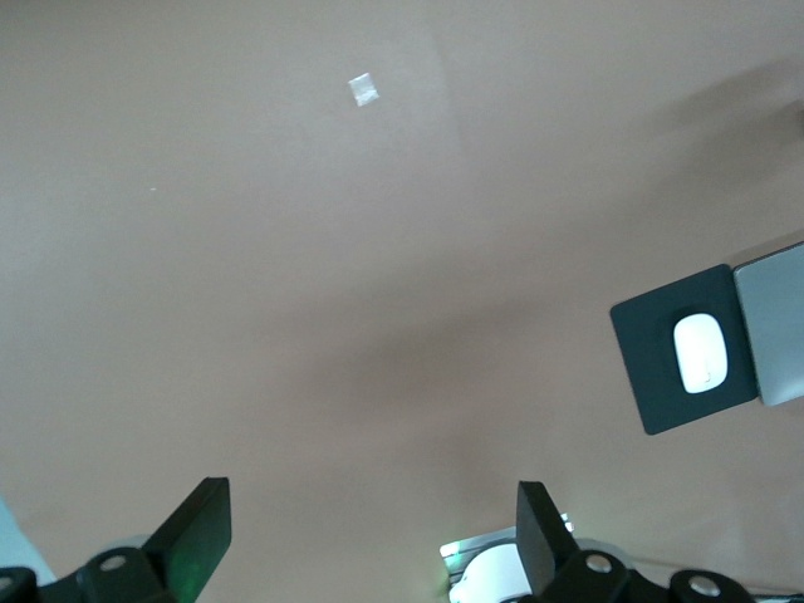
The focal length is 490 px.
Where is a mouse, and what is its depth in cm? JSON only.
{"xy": [701, 357], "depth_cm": 64.4}
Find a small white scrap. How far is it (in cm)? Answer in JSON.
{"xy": [364, 91], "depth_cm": 56.0}
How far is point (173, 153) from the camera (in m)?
0.57
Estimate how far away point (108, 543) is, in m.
0.72
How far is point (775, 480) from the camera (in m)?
0.71
